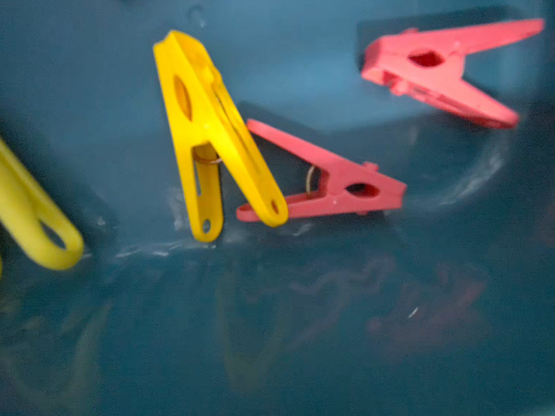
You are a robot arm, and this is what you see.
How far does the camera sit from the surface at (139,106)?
8.0 cm
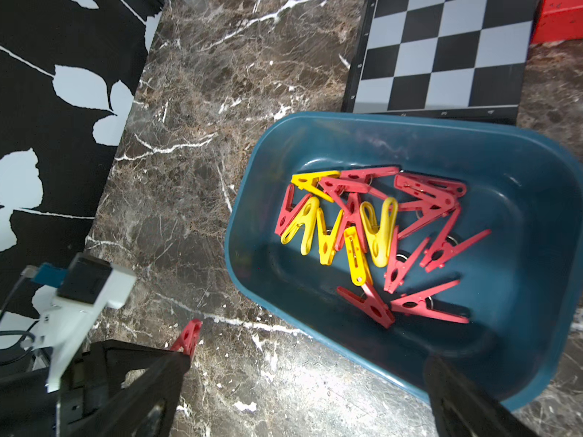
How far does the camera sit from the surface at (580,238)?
12.3 cm
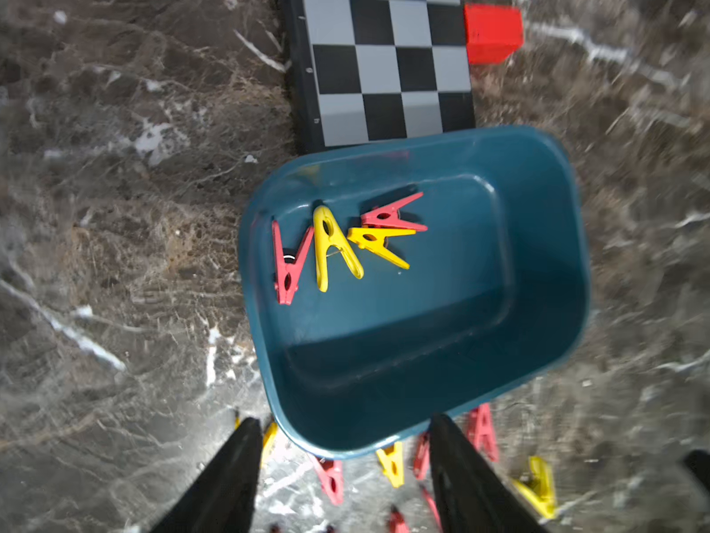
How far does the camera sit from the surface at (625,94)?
34.7 cm
